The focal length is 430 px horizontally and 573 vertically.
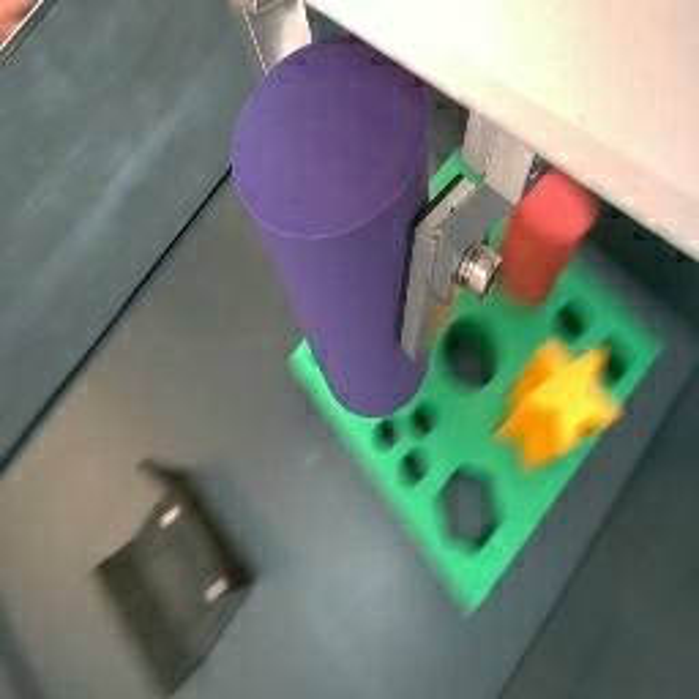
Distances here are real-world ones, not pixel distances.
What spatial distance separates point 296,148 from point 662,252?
0.40 metres

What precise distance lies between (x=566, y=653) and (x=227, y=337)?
39.3 cm

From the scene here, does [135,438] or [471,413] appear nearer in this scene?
[471,413]

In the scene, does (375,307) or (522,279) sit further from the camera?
(522,279)

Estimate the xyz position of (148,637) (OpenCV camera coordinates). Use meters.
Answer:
(-0.181, 0.203, 0.396)

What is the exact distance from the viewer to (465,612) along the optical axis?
382 mm

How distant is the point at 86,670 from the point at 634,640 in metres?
0.50

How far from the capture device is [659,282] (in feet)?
1.29

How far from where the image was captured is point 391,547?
15.94 inches

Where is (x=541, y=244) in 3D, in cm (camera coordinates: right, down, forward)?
(14.4, -5.7, 30.5)

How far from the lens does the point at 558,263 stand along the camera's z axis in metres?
0.32

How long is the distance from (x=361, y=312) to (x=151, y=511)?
398 mm

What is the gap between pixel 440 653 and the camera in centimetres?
37.9

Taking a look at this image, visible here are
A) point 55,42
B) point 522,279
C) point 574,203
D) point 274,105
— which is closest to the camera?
point 274,105

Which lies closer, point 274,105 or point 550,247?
point 274,105

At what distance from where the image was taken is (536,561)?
38.2 centimetres

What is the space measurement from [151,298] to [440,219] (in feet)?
1.55

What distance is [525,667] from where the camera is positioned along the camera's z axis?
35.8 cm

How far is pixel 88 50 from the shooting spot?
45.1 centimetres

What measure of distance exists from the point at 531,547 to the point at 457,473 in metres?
0.08

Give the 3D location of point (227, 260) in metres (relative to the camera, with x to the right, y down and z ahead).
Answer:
(-0.134, -0.078, 0.503)

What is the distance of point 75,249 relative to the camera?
47.7cm

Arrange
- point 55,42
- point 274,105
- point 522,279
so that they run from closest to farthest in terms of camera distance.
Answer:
point 274,105 → point 522,279 → point 55,42
